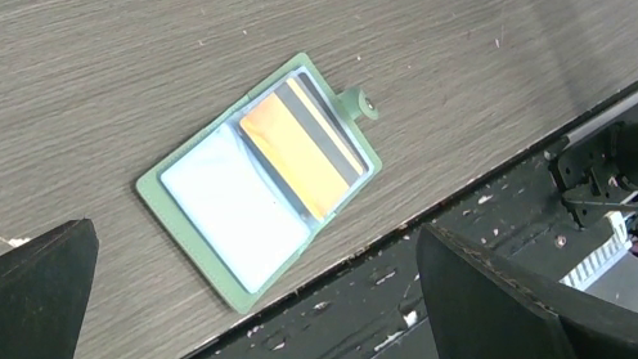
[request] which direction should the gripper slide sideways so it gets closer to the tan-orange card at (295, 156)?
[reply] Right.
[request] If the tan-orange card at (295, 156) had to go to where the light blue card at (234, 209) is, what would the move be in the camera's left/right, up/down and forward/back directions?
[reply] Left by 1.5 in, then down by 1.3 in, then back by 0.9 in.
